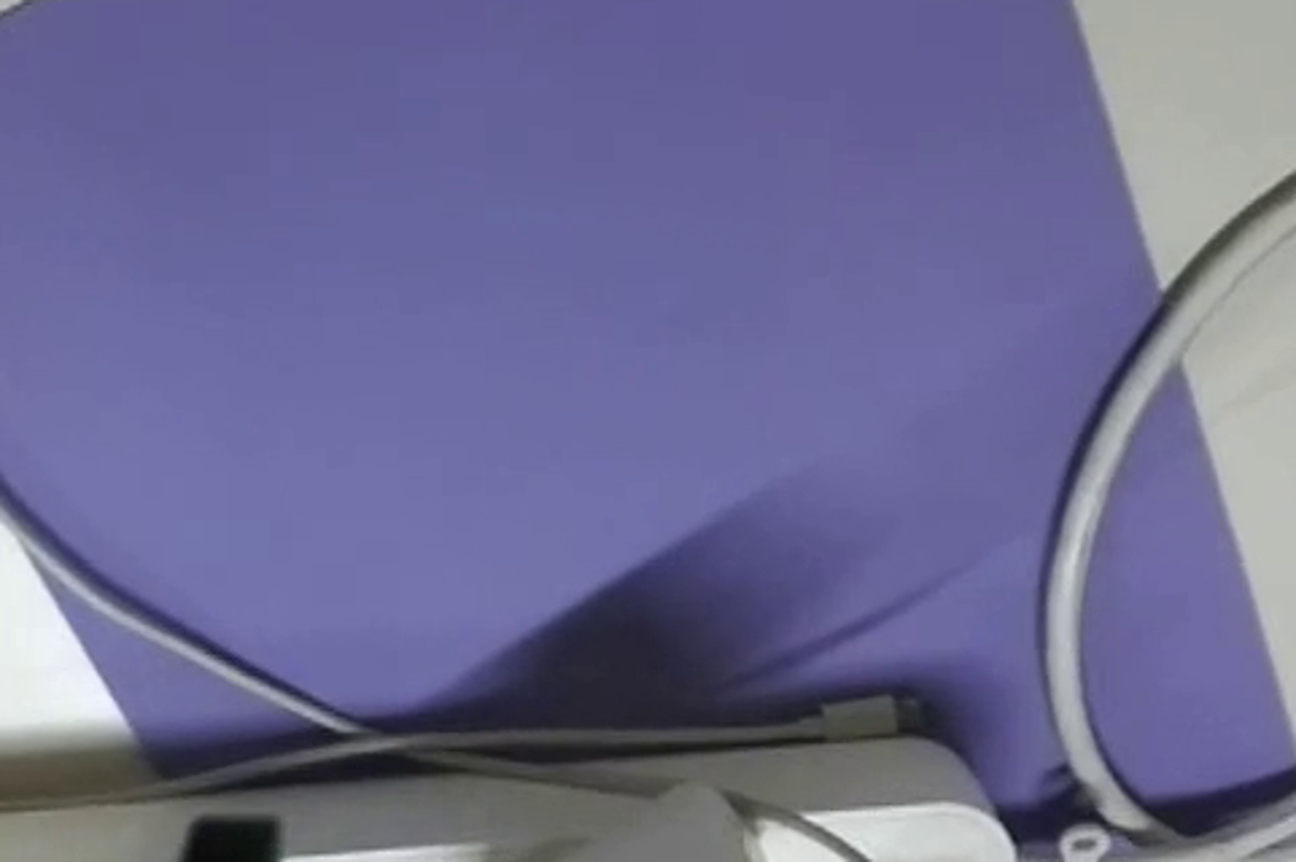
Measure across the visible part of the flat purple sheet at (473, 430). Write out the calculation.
Real size ≈ 24.3 cm
Opposite edges: (131, 596), (1109, 125)
Size in the image = √((1109 - 131)² + (596 - 125)²) = 1086 px
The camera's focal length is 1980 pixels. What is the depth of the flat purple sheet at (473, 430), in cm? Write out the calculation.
Distance = focal length · real size / size in the image = 1980 · 24.3 / 1086 = 44.3 cm
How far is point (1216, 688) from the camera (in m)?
0.491
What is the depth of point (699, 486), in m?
0.460
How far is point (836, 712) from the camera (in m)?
0.483
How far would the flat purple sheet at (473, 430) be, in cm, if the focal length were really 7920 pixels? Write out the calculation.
Distance = focal length · real size / size in the image = 7920 · 24.3 / 1086 = 177.2 cm
